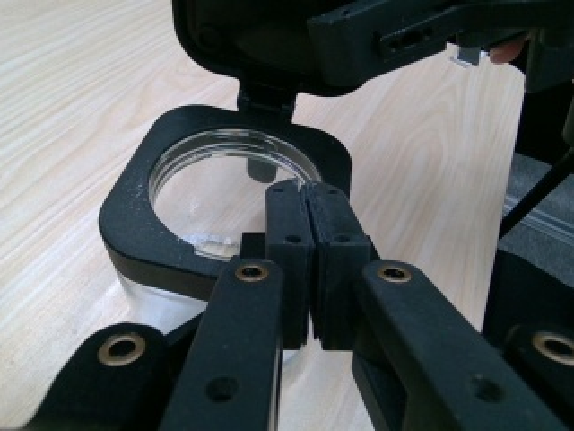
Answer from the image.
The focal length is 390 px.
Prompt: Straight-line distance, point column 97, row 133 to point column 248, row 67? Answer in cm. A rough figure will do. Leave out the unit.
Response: 16

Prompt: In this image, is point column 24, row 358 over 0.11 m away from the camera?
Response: yep

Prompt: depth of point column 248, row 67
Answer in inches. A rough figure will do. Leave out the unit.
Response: 5

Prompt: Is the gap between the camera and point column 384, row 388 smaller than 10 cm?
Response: yep

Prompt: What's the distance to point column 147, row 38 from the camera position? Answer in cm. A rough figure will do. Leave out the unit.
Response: 34

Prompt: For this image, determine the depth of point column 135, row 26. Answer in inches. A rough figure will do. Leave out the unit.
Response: 14

